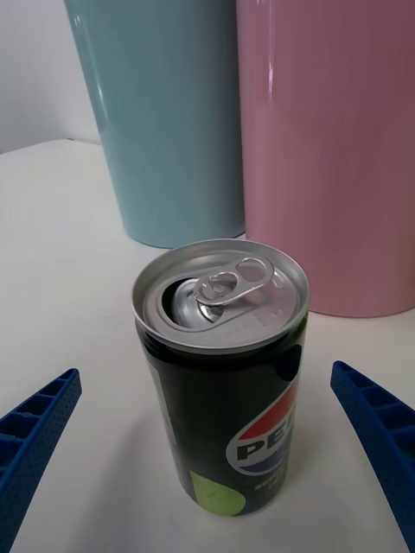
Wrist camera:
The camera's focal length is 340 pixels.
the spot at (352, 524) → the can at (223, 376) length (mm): 103
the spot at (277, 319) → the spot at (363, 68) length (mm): 129
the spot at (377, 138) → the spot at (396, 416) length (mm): 126
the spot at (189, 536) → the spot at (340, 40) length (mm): 217
